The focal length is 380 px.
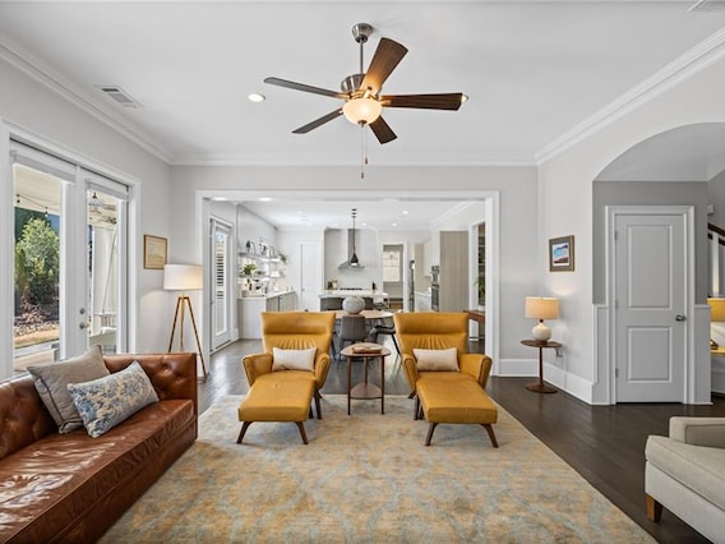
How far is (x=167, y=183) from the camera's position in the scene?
16.6ft

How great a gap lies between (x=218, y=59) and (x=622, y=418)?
4678 mm

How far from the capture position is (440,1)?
2.26m

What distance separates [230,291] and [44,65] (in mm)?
5019

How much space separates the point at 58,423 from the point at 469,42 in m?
3.57

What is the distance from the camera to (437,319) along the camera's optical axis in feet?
13.3

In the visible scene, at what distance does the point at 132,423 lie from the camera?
7.99 feet

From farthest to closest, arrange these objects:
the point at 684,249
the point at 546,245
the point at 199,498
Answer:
1. the point at 546,245
2. the point at 684,249
3. the point at 199,498

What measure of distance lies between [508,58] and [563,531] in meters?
3.05

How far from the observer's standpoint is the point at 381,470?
8.63 ft

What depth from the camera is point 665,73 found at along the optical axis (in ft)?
9.85

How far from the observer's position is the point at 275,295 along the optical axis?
8.73 metres

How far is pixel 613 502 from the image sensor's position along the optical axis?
7.55 feet

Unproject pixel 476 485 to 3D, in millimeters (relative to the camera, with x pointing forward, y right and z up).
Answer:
(2452, 726, -1361)

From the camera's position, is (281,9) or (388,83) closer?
(281,9)

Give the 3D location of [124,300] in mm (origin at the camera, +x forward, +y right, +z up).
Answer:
(4195, -2629, -317)

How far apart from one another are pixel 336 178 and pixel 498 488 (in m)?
3.95

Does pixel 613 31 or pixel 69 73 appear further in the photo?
pixel 69 73

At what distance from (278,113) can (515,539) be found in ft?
12.5

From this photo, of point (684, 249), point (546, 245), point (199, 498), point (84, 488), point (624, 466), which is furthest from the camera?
point (546, 245)

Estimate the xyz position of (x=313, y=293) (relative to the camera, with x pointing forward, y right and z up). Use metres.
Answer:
(11.25, -1.45, -0.62)

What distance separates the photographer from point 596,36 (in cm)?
258

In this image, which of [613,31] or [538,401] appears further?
[538,401]
